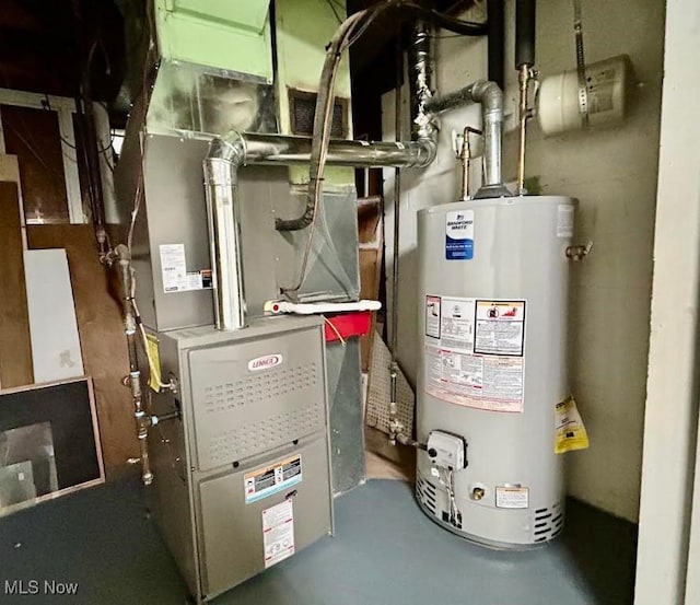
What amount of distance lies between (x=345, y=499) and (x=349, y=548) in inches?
12.6

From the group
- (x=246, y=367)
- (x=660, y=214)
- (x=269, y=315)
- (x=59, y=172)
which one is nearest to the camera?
(x=660, y=214)

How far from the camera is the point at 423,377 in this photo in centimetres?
179

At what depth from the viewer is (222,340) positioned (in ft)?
4.56

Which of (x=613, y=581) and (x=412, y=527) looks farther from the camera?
(x=412, y=527)

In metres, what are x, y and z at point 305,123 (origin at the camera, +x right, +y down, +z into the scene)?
(-0.19, -0.78, 1.85)

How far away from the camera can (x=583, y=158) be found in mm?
1753

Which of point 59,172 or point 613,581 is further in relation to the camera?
point 59,172

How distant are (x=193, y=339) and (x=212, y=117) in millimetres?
860

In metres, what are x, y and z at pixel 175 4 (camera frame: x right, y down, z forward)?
(-0.58, -0.99, 1.43)

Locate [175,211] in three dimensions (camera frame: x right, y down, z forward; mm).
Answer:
(-624, -325, 1528)

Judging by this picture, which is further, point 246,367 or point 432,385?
point 432,385

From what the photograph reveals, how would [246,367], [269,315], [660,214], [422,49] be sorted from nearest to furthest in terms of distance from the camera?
[660,214]
[246,367]
[269,315]
[422,49]

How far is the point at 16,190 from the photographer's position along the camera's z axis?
7.38ft

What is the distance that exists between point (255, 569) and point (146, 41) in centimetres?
193

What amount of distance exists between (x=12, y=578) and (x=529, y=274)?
7.27 feet

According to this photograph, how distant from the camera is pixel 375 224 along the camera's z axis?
2824 millimetres

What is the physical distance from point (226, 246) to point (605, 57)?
162 centimetres

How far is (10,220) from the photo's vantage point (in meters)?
2.18

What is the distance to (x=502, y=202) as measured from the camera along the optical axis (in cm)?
147

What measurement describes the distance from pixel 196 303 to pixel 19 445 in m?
1.31

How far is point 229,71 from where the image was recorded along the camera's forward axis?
5.19 feet

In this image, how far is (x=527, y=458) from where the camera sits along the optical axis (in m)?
1.56
